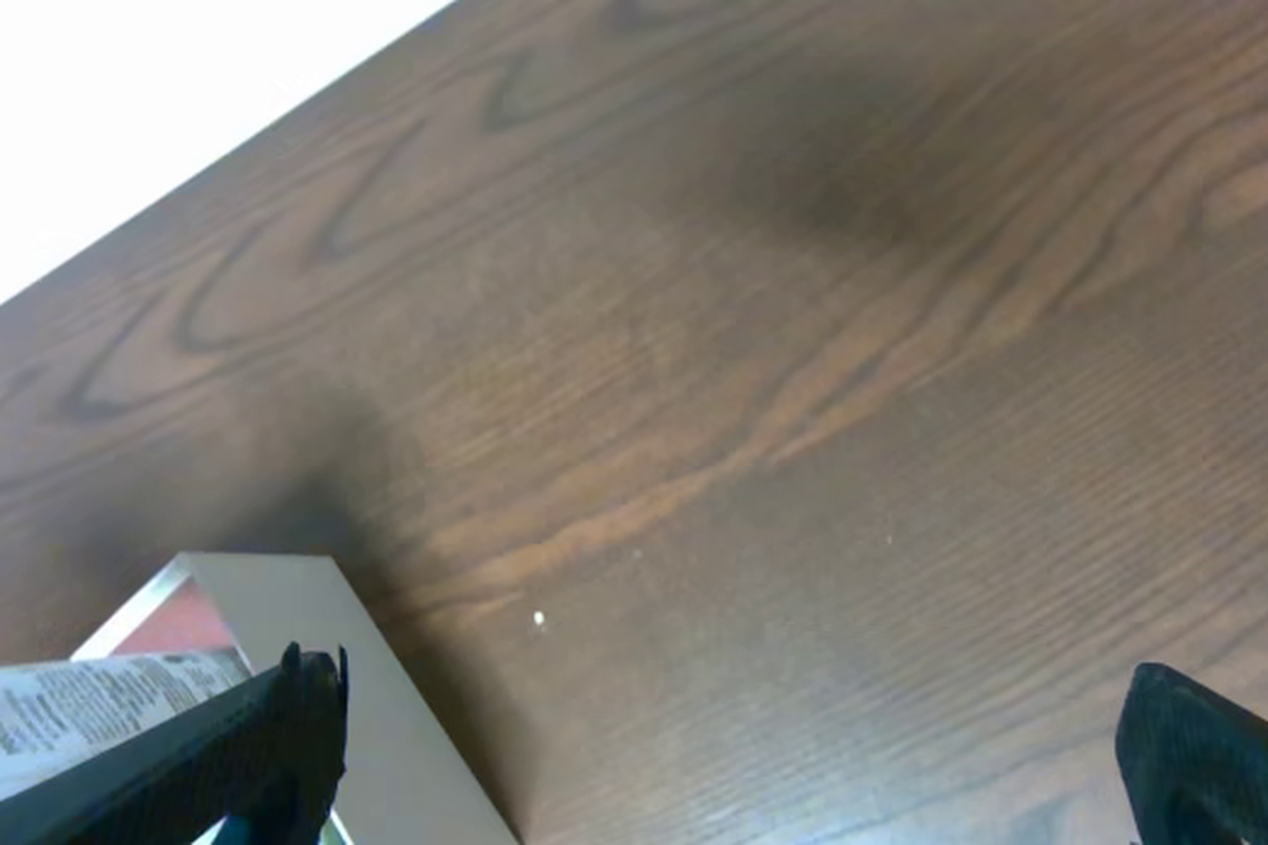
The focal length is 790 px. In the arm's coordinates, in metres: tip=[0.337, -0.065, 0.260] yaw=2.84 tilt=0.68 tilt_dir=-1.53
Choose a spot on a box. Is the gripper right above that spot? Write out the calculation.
Box: pixel (253, 603)
Where the gripper would land: (892, 632)
Offset right in the picture: about -0.280 m
Offset up in the picture: about 0.011 m
Picture right, in the arm's axes = (cos(yaw), sin(yaw)) = (cos(2.84), sin(2.84)) = (-0.955, 0.297)
Picture up, in the arm's axes = (-sin(yaw), cos(yaw)) = (-0.297, -0.955)
Move = offset right * picture right + offset up * picture up = -0.280 * (-0.955, 0.297) + 0.011 * (-0.297, -0.955) = (0.264, -0.094) m
Goal = tip + move = (0.337, -0.065) + (0.264, -0.094) = (0.601, -0.159) m
Distance to move = sqrt(0.264^2 + (-0.094)^2) = 0.280 m
Lined up (within 0.02 m)? 0.280 >= 0.02, so no
